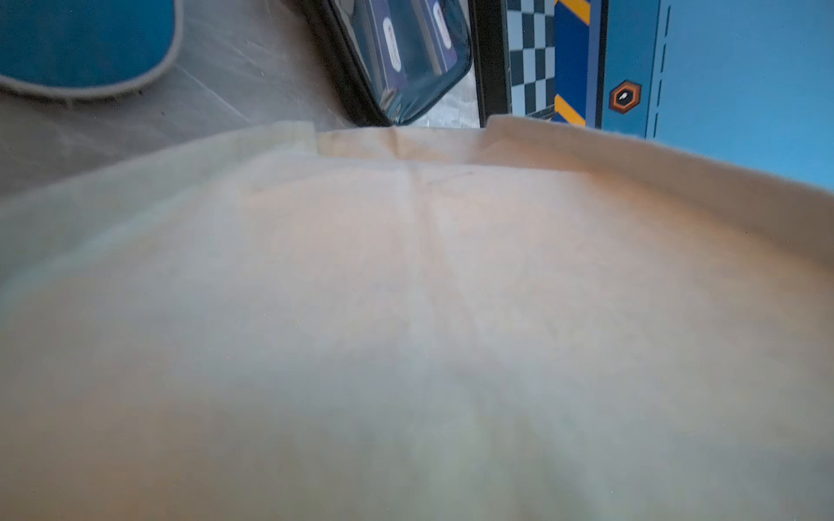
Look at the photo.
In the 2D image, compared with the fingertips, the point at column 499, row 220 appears higher.
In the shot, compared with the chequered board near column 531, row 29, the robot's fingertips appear lower.
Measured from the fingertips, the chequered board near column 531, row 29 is 17.6 inches away.
